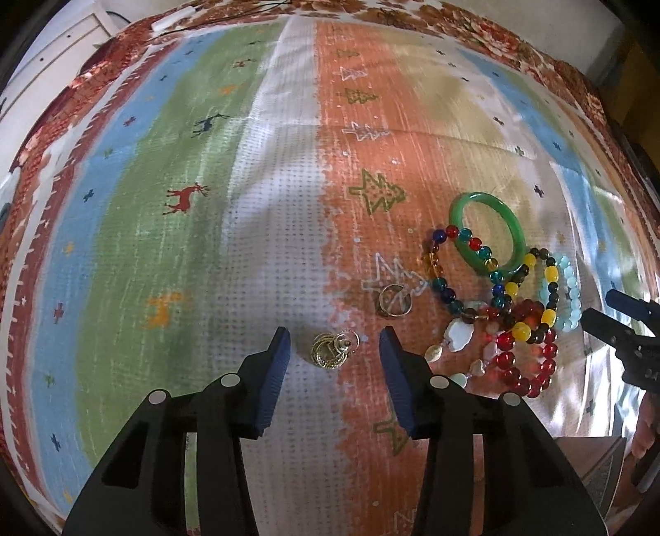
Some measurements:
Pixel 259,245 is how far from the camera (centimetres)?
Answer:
approx. 14.6 centimetres
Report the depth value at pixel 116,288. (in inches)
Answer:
approx. 5.0 inches
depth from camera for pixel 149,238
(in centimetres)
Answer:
approx. 14.1 centimetres
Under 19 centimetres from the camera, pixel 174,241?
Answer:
yep
